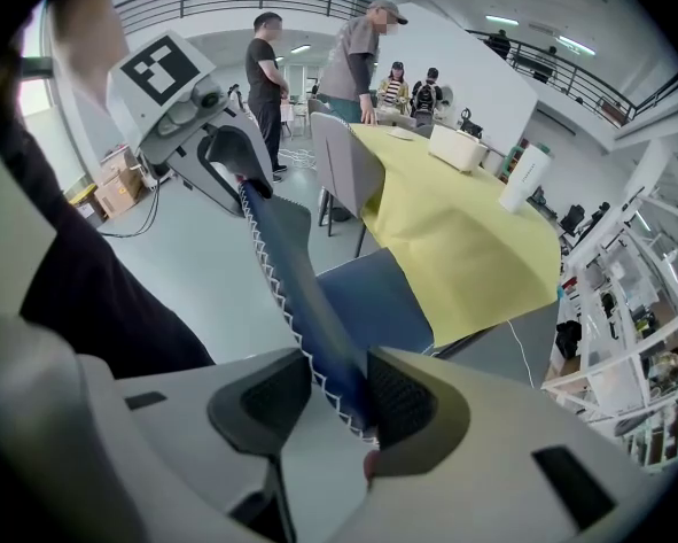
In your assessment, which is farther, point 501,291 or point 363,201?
point 363,201

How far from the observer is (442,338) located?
47.0 centimetres

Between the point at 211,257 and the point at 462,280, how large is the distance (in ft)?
4.930

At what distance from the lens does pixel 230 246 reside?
1222mm

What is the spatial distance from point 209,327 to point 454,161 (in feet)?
4.801

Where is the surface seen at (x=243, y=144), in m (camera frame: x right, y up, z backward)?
(-0.108, 0.141, -0.151)

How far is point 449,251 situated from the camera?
433 millimetres

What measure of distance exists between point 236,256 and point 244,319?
1.661 feet

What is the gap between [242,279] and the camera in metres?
1.072

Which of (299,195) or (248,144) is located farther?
(299,195)

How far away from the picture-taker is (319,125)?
566 mm

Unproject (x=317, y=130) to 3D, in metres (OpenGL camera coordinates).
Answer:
(-0.095, 0.598, -0.601)

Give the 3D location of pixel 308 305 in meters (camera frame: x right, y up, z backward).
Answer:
(-0.019, -0.021, -0.104)

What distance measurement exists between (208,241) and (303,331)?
62.25 inches

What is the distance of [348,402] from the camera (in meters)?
0.080

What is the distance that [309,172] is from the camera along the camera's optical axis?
1963 mm

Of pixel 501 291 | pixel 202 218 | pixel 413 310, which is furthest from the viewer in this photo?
pixel 202 218

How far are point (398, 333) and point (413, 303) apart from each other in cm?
11.7

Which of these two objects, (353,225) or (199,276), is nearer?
(199,276)

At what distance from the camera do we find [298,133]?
299.5 centimetres

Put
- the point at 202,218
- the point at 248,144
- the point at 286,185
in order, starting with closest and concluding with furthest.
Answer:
1. the point at 248,144
2. the point at 202,218
3. the point at 286,185

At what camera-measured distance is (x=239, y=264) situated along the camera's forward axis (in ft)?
3.722

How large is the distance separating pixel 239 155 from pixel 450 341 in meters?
0.649
